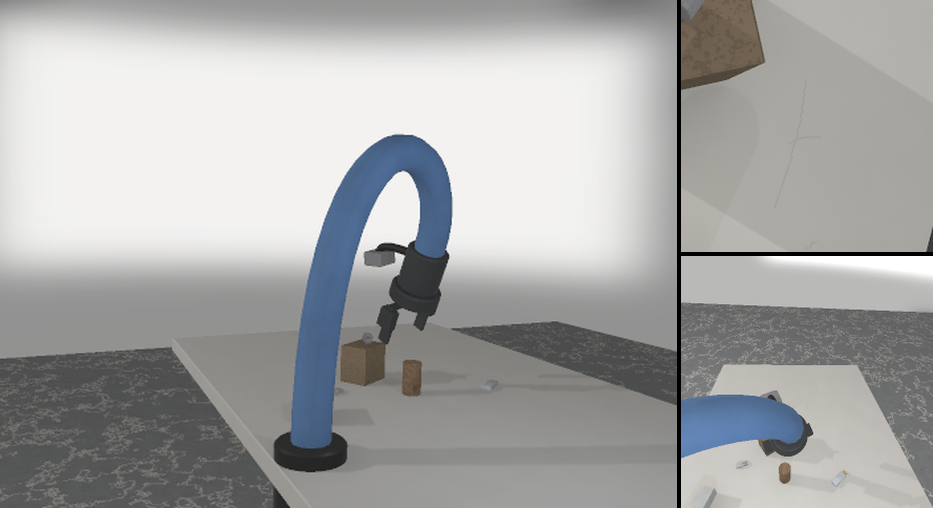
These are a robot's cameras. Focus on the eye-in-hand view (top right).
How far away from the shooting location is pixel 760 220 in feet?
0.69

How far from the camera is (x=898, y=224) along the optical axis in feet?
0.76

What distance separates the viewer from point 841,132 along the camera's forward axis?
22.3 cm

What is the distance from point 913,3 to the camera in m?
0.23

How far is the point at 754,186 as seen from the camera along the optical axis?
0.691 feet

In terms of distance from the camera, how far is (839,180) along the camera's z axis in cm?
22.3

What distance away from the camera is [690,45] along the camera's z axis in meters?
0.14
